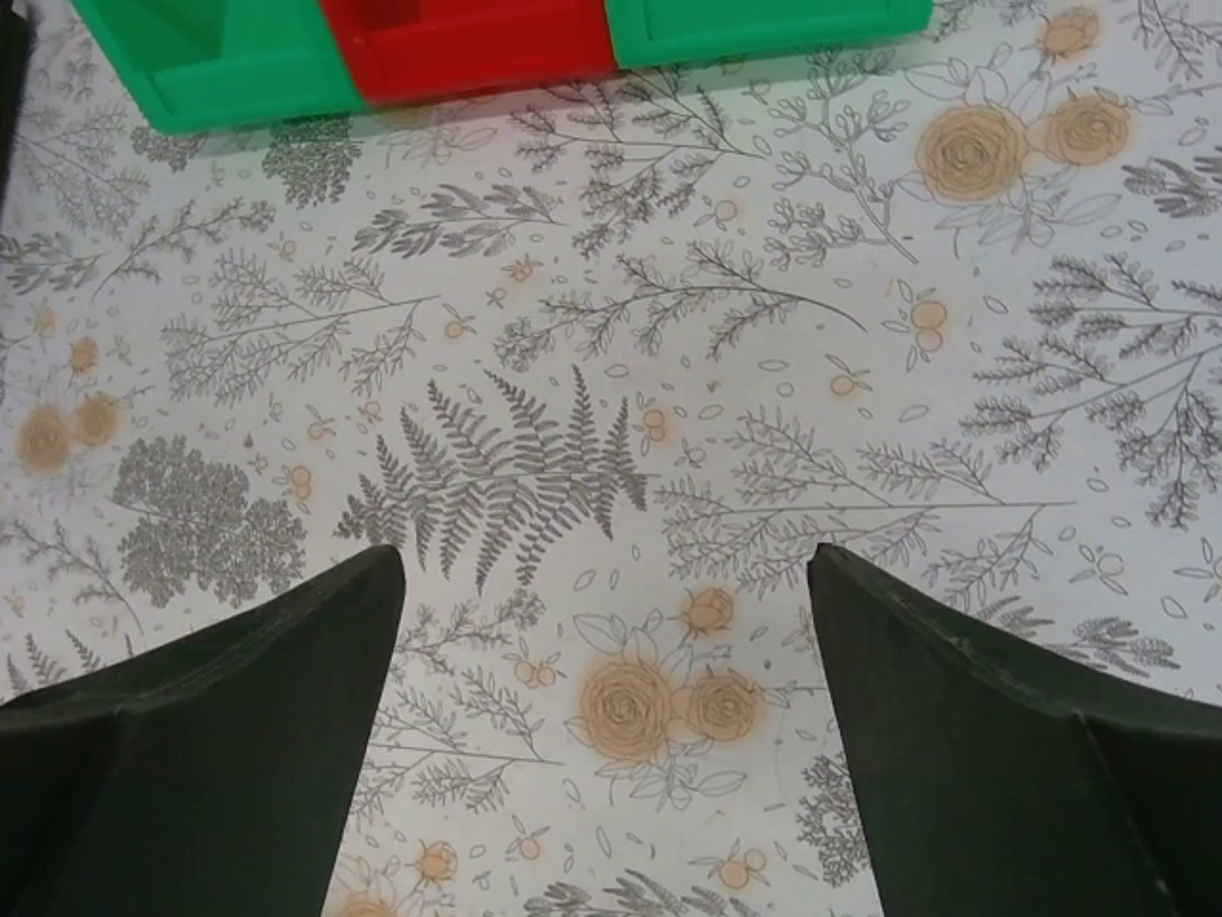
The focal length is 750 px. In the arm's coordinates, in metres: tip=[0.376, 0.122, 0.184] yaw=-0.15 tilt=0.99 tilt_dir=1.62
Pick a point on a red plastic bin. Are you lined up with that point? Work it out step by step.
Red plastic bin: pixel (409, 48)
Going straight down, the gripper lands at: (730, 549)
Gap right in the image ≈ -0.128 m
Gap up in the image ≈ 0.215 m
Image right, in the arm's axes = (cos(yaw), sin(yaw)) = (cos(-0.15), sin(-0.15)) = (0.989, -0.149)
Image up, in the arm's axes = (-sin(yaw), cos(yaw)) = (0.149, 0.989)
Move = gap right × image right + gap up × image up = -0.128 × (0.989, -0.149) + 0.215 × (0.149, 0.989) = (-0.095, 0.232) m
New position = tip + move = (0.376, 0.122) + (-0.095, 0.232) = (0.281, 0.354) m
Distance to move = √((-0.095)² + 0.232²) = 0.251 m
Lined up (within 0.02 m)? 0.251 ≥ 0.02, so no
